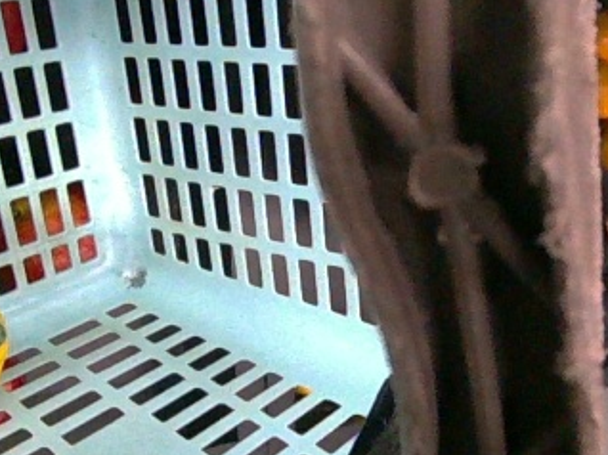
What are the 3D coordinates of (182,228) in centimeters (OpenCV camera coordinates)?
(-5.4, 0.0, 35.2)

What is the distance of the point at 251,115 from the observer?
302 millimetres

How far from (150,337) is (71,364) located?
0.110 ft

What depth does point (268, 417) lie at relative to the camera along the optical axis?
0.289 m

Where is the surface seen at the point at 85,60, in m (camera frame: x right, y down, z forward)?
(-0.093, -0.072, 0.337)

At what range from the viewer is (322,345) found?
1.038ft

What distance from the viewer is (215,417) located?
29.1 cm

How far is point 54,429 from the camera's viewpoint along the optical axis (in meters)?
0.288

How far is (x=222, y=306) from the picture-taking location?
34.5 centimetres

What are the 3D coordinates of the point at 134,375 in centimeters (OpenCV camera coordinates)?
(-6.7, 6.0, 31.4)

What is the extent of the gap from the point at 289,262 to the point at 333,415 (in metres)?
0.066

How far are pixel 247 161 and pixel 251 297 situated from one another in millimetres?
59

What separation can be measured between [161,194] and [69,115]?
5.1cm

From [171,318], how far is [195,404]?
61mm

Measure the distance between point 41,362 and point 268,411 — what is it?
0.333 feet

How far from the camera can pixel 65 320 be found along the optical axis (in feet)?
1.143

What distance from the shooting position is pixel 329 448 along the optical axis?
27.3cm

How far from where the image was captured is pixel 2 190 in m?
0.325
